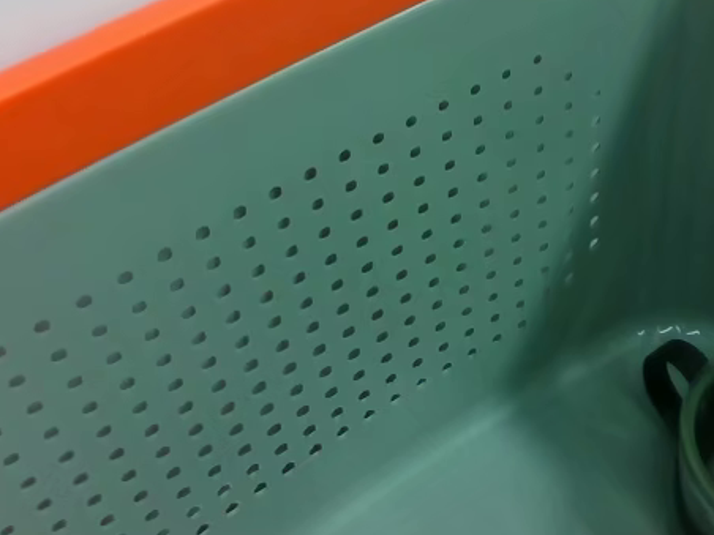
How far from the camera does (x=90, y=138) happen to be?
19.3 centimetres

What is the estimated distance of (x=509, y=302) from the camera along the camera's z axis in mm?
311

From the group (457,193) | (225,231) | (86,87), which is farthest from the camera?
(457,193)

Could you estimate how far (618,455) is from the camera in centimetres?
32.3

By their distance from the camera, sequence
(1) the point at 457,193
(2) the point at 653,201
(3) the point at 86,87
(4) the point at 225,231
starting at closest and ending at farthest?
(3) the point at 86,87 → (4) the point at 225,231 → (1) the point at 457,193 → (2) the point at 653,201

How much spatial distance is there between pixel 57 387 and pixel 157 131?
0.066 meters

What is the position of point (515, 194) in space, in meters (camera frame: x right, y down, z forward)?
(0.047, -0.021, 0.281)

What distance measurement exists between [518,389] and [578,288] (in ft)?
0.141

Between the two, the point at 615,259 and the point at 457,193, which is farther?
the point at 615,259

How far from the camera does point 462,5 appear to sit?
0.748 ft

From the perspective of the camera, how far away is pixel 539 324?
32.7 cm

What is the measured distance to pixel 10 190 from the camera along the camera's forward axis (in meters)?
0.190

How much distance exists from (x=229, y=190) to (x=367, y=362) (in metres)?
0.087

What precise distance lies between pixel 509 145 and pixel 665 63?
54 millimetres

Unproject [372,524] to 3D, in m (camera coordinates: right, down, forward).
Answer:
(0.005, 0.084, 0.319)

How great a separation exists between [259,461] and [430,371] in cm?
6.2

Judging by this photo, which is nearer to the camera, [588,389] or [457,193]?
[457,193]

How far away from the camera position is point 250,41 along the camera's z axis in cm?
20.2

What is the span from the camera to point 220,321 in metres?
0.243

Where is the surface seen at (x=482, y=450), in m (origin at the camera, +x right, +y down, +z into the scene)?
(0.043, 0.063, 0.331)

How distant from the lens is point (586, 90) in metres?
0.271

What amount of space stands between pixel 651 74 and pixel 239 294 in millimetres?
136

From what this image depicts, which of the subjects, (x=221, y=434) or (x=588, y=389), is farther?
(x=588, y=389)
